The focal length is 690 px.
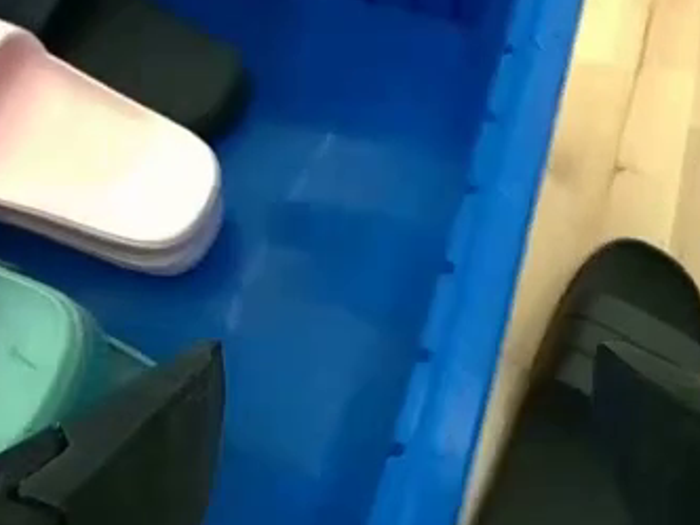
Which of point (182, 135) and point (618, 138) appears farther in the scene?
point (618, 138)

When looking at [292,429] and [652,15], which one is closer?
[292,429]

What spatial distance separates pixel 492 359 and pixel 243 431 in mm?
223

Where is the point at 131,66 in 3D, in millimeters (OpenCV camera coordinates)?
(-148, -133, 459)

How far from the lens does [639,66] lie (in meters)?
0.494

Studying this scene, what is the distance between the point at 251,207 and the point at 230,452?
0.511 ft

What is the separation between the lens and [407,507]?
205mm

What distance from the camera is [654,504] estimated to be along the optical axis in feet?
0.290

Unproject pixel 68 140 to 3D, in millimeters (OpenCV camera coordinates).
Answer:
(-159, -69, 383)

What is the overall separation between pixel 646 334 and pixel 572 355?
45mm

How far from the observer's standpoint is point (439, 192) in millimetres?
455

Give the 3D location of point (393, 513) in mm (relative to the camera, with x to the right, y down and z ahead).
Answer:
(13, 76, 207)

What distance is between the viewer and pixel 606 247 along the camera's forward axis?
41.8cm

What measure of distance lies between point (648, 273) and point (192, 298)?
0.278m

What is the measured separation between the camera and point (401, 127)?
0.471m

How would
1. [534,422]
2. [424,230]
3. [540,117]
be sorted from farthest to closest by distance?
[424,230] → [534,422] → [540,117]

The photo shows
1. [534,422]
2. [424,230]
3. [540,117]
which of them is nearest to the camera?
[540,117]

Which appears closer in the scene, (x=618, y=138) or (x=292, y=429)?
(x=292, y=429)

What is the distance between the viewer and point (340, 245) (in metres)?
0.442

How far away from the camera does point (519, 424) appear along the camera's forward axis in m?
0.383

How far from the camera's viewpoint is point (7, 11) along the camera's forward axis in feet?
1.476

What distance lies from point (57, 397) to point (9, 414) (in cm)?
2.1

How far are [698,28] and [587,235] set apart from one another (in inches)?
7.76
